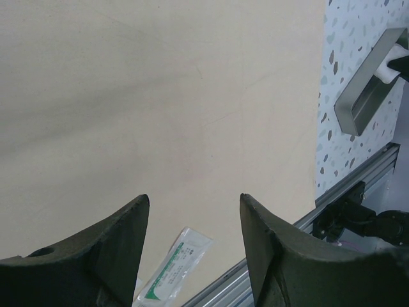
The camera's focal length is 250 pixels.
**What is the projected distance from the fingertips to the big tan square sheet seen at (160, 95) along the approach direction?
Options: 11.8 centimetres | 7.4 centimetres**
11.8 centimetres

**What's the left-right separation from the fingertips to the big tan square sheet seen at (160, 95)?
Options: left 3.6 centimetres | right 3.6 centimetres**
left 3.6 centimetres

